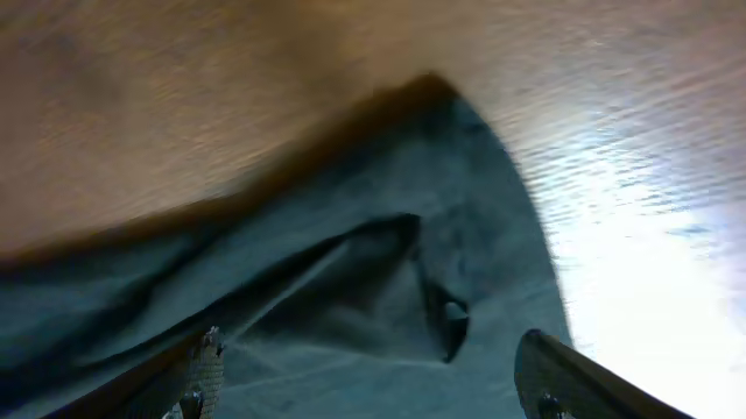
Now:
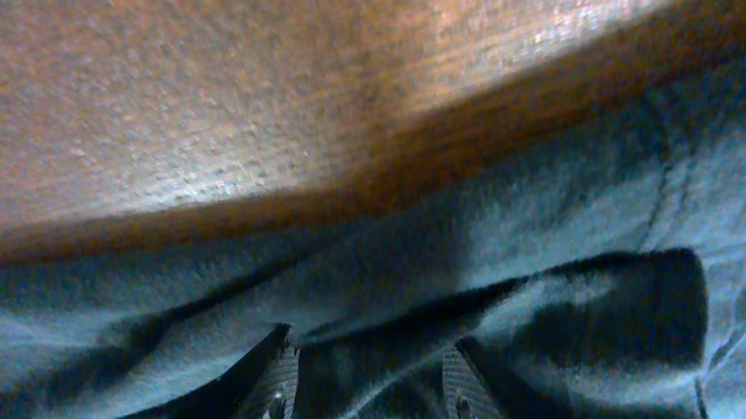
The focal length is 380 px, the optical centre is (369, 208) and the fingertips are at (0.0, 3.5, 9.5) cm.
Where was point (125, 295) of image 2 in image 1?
[125, 267]
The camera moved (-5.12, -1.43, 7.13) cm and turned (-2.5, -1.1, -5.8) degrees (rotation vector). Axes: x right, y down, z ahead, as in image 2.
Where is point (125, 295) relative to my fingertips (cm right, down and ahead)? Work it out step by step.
Same point in image 1: (125, 267)
Lens distortion: small
Corrected for the turn = (125, 267) rotated by (2.5, 1.1, 5.8) degrees = (132, 225)
Shift in y = 225 − 295 = -70 px
Pixels from centre = 225 − 208 = 17 px
Depth = (focal length × move down − pixels from centre × move ahead) ÷ shift = (380 × (-1.43) − 17 × 7.13) ÷ (-70) = (-543.4 − 121.21) ÷ (-70) = -664.61 ÷ (-70) = 9.5 cm
Right of the camera = (x − centre x) × depth ÷ focal length = (125 − 369) × 9.5 ÷ 380 = -6.1 cm
Down from the camera = (y − centre y) × depth ÷ focal length = (295 − 208) × 9.5 ÷ 380 = 2.2 cm
Offset = (right, down, depth) − fingertips = (-6.1, 2.2, 9.5) − (0.0, 3.5, 9.5) = (-6.1, -1.3, 0.0) cm
Between the fingers? no
